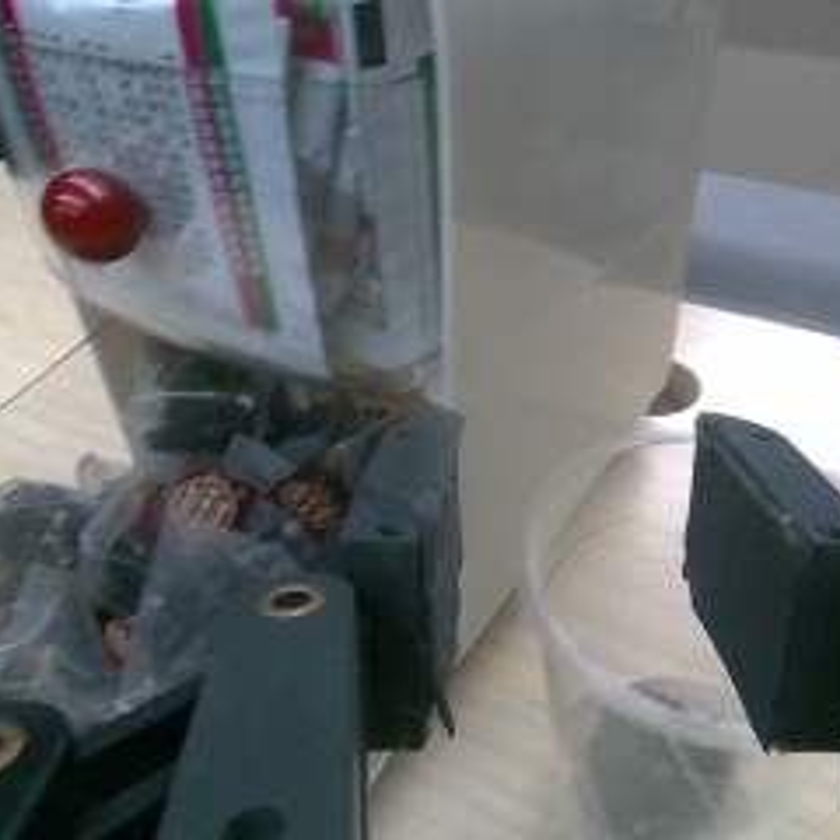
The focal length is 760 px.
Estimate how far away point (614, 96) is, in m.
0.171
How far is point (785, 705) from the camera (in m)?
0.075
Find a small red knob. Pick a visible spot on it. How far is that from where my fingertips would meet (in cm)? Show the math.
Where the fingertips would meet: pixel (566, 464), depth ~ 11.2 cm
Small red knob: pixel (92, 211), depth ~ 13.7 cm
Forward = object depth - fingertip depth = 13.7 - 11.2 = 2.5 cm
Right of the fingertips ~ -8.4 cm
Down from the fingertips ~ -4.4 cm
Total distance = sqrt(forward**2 + right**2 + down**2) = sqrt(2.5**2 + (-8.4)**2 + (-4.4)**2) = 9.8 cm
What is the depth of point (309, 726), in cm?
5.5
